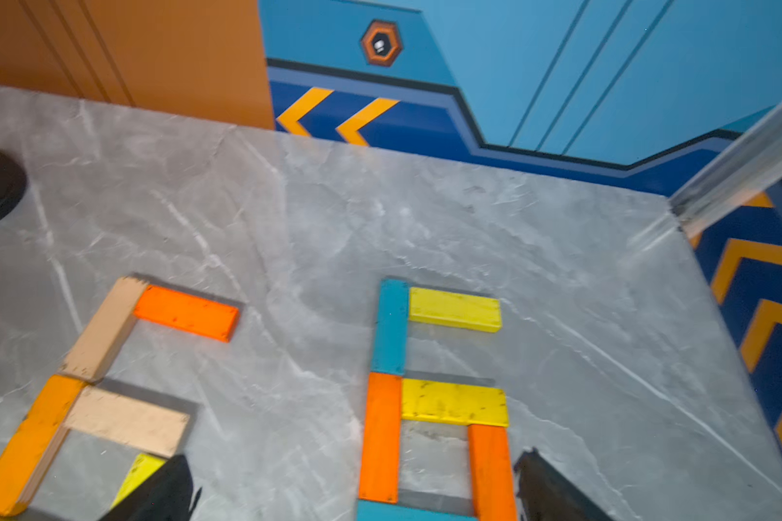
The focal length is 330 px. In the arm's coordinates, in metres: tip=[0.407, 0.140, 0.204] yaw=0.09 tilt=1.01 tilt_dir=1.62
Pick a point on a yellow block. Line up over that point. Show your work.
Yellow block: at (432, 401)
Spot straight below the gripper: (341, 489)
Gap right in the picture ~ 0.075 m
Gap up in the picture ~ 0.061 m
Picture right, in the arm's axes = (cos(yaw), sin(yaw)) = (cos(0.09), sin(0.09)) = (0.996, 0.090)
Picture up, in the arm's axes = (-sin(yaw), cos(yaw)) = (-0.090, 0.996)
Move = gap right * picture right + gap up * picture up = 0.075 * (0.996, 0.090) + 0.061 * (-0.090, 0.996) = (0.069, 0.068) m
Goal = tip + move = (0.407, 0.140) + (0.069, 0.068) = (0.476, 0.208) m
Distance to move = sqrt(0.069**2 + 0.068**2) = 0.097 m
Lined up before moving (within 0.02 m)? 0.097 >= 0.02, so no
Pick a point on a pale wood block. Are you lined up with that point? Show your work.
Pale wood block: at (136, 423)
Spot straight below the gripper: (341, 489)
Gap right in the picture ~ -0.161 m
Gap up in the picture ~ 0.039 m
Picture right, in the arm's axes = (cos(yaw), sin(yaw)) = (cos(0.09), sin(0.09)) = (0.996, 0.090)
Picture up, in the arm's axes = (-sin(yaw), cos(yaw)) = (-0.090, 0.996)
Move = gap right * picture right + gap up * picture up = -0.161 * (0.996, 0.090) + 0.039 * (-0.090, 0.996) = (-0.164, 0.024) m
Goal = tip + move = (0.407, 0.140) + (-0.164, 0.024) = (0.243, 0.164) m
Distance to move = sqrt((-0.164)**2 + 0.024**2) = 0.166 m
Lined up (within 0.02 m)? 0.166 >= 0.02, so no
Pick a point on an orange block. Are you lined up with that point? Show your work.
Orange block: at (169, 308)
Spot straight below the gripper: (341, 489)
Gap right in the picture ~ -0.163 m
Gap up in the picture ~ 0.132 m
Picture right, in the arm's axes = (cos(yaw), sin(yaw)) = (cos(0.09), sin(0.09)) = (0.996, 0.090)
Picture up, in the arm's axes = (-sin(yaw), cos(yaw)) = (-0.090, 0.996)
Move = gap right * picture right + gap up * picture up = -0.163 * (0.996, 0.090) + 0.132 * (-0.090, 0.996) = (-0.174, 0.117) m
Goal = tip + move = (0.407, 0.140) + (-0.174, 0.117) = (0.233, 0.257) m
Distance to move = sqrt((-0.174)**2 + 0.117**2) = 0.210 m
Lined up (within 0.02 m)? 0.210 >= 0.02, so no
